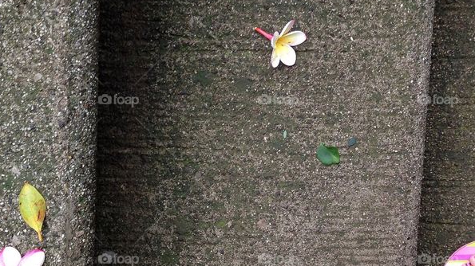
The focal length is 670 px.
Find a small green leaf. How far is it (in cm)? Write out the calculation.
Location: (32, 207)
Opposite edges: (25, 183), (41, 240)
Span in the image = sqrt((41 - 25)^2 + (240 - 183)^2) = 59 px
Physical span: about 6.2 cm
Depth = focal length * physical span / span in the image = 670 * 6.2 / 59 = 70.4 cm
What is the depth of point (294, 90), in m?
0.79
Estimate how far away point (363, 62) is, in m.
0.78
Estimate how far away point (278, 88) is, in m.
0.79
